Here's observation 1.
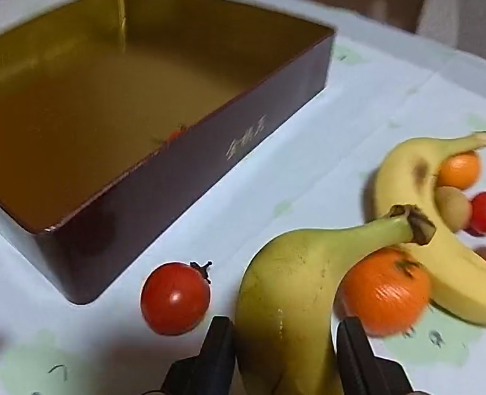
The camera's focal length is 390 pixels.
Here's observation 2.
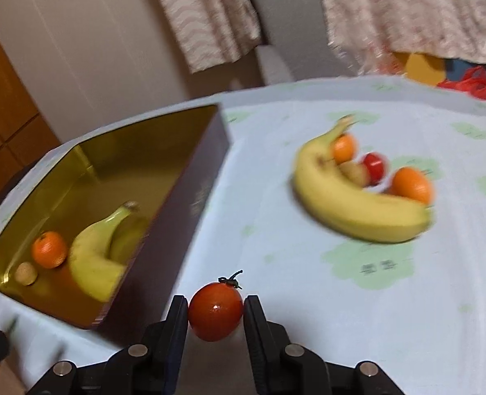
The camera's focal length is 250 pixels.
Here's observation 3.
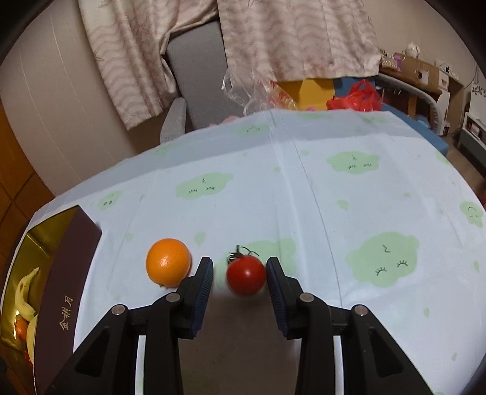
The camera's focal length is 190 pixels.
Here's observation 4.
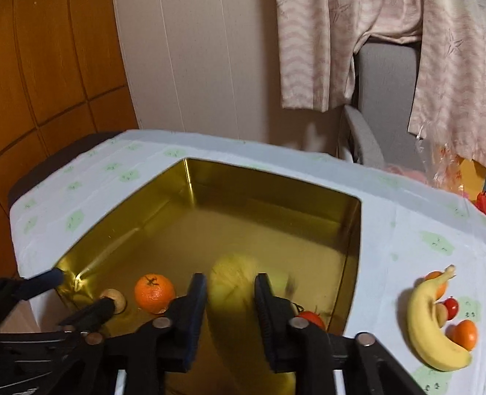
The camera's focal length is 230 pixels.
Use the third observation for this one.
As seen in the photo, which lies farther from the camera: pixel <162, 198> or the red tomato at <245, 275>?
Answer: Pixel <162, 198>
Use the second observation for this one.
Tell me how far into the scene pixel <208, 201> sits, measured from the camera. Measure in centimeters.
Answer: Roughly 23.3 centimeters
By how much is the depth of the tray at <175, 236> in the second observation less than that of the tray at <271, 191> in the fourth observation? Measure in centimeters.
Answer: 14.7 centimeters
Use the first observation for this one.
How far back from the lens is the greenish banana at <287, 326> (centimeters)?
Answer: Roughly 10.3 centimeters
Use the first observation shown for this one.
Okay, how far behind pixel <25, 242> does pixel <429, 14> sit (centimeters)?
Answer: Roughly 38.2 centimeters
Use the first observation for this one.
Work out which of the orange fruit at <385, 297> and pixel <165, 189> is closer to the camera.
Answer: The orange fruit at <385, 297>
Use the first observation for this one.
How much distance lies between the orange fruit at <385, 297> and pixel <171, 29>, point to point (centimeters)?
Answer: Roughly 36.4 centimeters
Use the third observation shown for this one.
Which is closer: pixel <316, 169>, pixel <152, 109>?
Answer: Pixel <316, 169>
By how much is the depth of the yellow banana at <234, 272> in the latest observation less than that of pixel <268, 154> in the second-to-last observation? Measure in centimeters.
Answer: 11.4 centimeters
